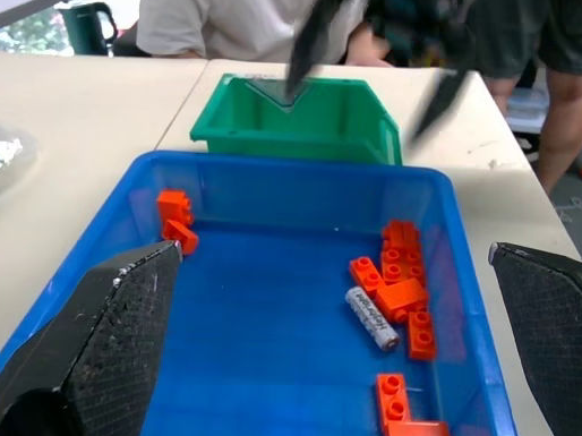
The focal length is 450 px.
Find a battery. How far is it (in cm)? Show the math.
Position in the image: (368, 313)
Endpoints: (349, 289), (393, 347)
Span in pixels = √((393 − 349)² + (347 − 289)²) = 73 px
Real span ≈ 4.6 cm
Distance = focal length × real span / span in pixels = 450 × 4.6 / 73 = 28.4 cm
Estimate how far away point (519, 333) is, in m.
0.090
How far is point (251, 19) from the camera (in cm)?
84.6
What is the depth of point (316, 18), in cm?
28.6
